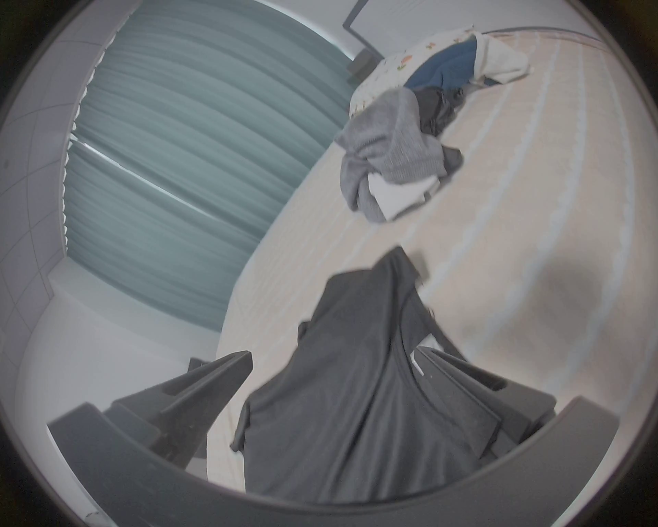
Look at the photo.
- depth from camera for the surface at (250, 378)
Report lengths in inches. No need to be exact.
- The estimated depth of the surface at (250, 378) from the camera is 16 in.
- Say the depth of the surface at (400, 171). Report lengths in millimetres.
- In this image, the depth of the surface at (400, 171) is roughly 207 mm.
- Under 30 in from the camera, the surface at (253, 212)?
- no
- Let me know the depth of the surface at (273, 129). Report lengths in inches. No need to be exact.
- Relative to the camera, the surface at (273, 129) sits at a depth of 43 in.
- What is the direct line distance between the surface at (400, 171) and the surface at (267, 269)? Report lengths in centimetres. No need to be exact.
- The segment joining the surface at (400, 171) and the surface at (267, 269) has a length of 66 cm.
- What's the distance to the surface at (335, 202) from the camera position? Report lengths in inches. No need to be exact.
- The surface at (335, 202) appears at a camera distance of 19 in.
